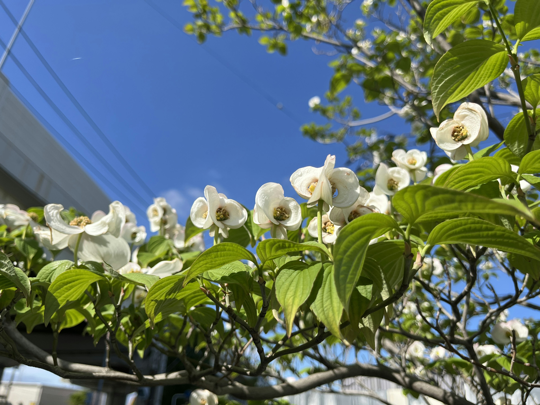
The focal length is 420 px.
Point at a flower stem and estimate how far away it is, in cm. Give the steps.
Location: (319, 221)
Edges: (319, 200), (319, 243)
Size in the image = 243 − 200 = 43 px
Physical size ≈ 2.9 cm
Distance from the camera = focal length × physical size ÷ size in the image = 420 × 2.9 ÷ 43 = 28.3 cm
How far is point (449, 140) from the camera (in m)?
0.34
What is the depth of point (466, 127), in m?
0.34
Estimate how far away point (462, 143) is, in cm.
33.8
